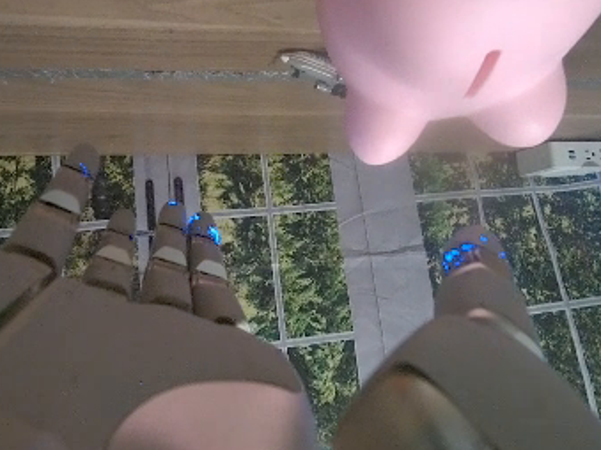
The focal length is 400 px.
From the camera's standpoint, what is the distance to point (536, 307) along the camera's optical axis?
77.3 cm

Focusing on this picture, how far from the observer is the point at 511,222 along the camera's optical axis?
0.785 m

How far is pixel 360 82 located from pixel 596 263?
821mm

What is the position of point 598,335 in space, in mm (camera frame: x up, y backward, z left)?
(-177, -798, -508)

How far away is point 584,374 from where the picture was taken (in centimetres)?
77.7

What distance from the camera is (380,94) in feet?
0.599

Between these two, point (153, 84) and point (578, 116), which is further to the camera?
point (578, 116)

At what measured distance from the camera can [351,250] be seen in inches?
27.00

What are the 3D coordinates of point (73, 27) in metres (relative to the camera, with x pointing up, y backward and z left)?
(0.139, -0.273, 0.172)

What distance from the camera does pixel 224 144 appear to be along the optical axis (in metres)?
0.584

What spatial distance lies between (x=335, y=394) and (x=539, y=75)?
564 mm

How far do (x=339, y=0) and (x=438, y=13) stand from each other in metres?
0.040

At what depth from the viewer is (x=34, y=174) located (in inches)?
21.52

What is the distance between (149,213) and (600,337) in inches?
31.59

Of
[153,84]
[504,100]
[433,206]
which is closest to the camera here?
[504,100]

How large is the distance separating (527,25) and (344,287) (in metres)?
0.551

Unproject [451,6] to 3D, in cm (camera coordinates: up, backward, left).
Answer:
(6.7, -14.0, -4.8)

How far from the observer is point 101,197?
572 millimetres

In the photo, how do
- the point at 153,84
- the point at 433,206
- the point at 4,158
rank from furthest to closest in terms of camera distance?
the point at 433,206, the point at 4,158, the point at 153,84

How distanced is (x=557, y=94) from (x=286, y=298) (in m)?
0.499

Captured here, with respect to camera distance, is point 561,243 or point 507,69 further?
point 561,243

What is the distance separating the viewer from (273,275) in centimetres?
64.2

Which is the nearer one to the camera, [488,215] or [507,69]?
[507,69]
